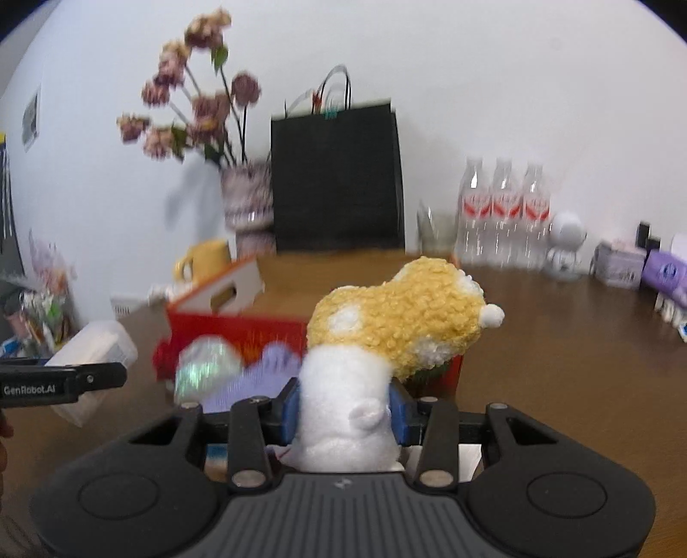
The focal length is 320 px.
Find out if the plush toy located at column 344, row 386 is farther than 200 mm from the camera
No
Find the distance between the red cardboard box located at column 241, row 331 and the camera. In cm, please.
The camera is 31.5 cm from the red cardboard box located at column 241, row 331.
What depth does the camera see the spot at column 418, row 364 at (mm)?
Approximately 146 mm.
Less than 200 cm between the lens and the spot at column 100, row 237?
Yes
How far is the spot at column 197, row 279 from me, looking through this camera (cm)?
About 63.1 cm from the camera.
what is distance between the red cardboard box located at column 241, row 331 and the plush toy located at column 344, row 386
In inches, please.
Looks like 8.6 in.
